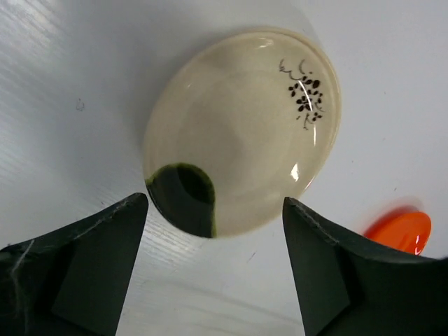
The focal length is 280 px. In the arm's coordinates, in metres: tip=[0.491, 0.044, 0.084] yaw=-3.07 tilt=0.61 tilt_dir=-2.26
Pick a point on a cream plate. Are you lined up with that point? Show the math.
Cream plate: at (245, 133)
Going straight down, the gripper lands at: (182, 163)
Gap right in the picture ≈ 0.051 m
Gap up in the picture ≈ 0.013 m
Picture right, in the arm's axes = (cos(yaw), sin(yaw)) = (cos(-3.07), sin(-3.07)) = (-0.997, -0.072)
Picture up, in the arm's axes = (-sin(yaw), cos(yaw)) = (0.072, -0.997)
Move = gap right * picture right + gap up * picture up = 0.051 * (-0.997, -0.072) + 0.013 * (0.072, -0.997) = (-0.050, -0.017) m
New position = tip + move = (0.491, 0.044) + (-0.050, -0.017) = (0.441, 0.027) m
Distance to move = sqrt((-0.050)^2 + (-0.017)^2) = 0.053 m
Lined up (within 0.02 m)? 0.053 >= 0.02, so no
